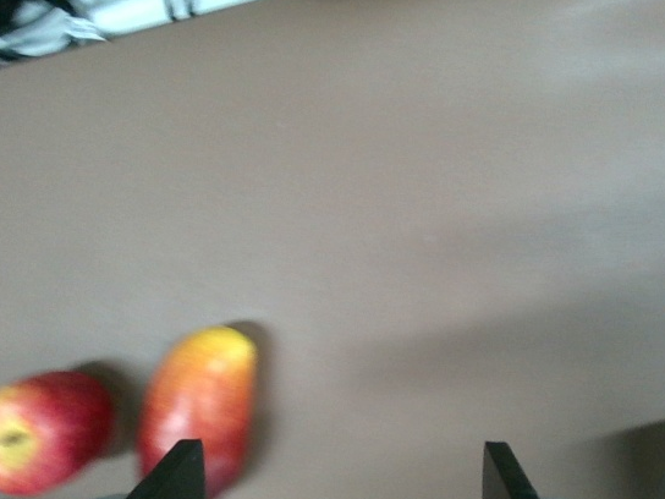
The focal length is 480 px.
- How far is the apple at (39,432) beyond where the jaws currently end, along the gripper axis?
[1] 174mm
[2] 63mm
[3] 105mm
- 3
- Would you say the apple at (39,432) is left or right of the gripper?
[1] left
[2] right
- 1
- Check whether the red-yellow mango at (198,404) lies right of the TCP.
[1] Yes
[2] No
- 2
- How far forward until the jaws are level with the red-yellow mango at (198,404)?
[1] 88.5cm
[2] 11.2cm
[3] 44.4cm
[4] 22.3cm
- 2
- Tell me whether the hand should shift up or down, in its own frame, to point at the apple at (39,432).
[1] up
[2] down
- 2
